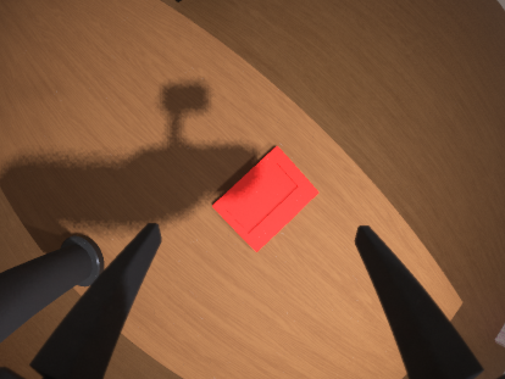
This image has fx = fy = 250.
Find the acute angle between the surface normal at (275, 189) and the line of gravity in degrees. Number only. 0
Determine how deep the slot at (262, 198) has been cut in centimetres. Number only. 0.4
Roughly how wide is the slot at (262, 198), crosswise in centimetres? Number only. 4.8
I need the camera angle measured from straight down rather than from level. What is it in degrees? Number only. 5
